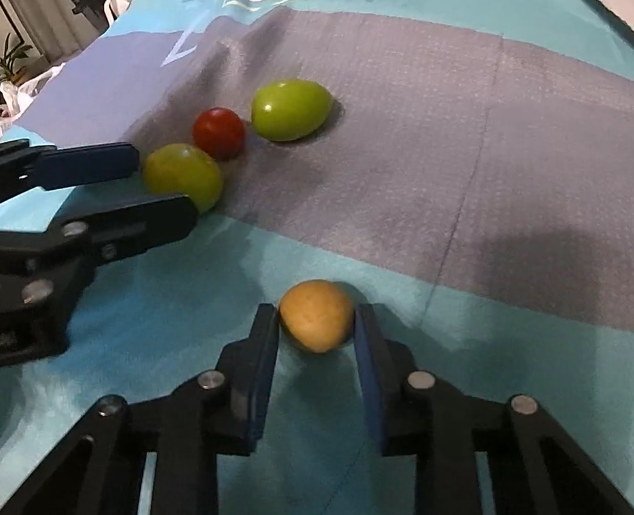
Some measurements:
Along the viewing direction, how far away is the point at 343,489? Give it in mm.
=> Approximately 98 millimetres.
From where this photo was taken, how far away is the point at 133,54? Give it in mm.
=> Approximately 273 millimetres.
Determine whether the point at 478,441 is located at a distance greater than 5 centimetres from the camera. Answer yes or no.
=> Yes.
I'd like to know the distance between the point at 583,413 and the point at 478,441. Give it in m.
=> Approximately 0.057 metres.
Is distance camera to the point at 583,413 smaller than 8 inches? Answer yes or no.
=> Yes.
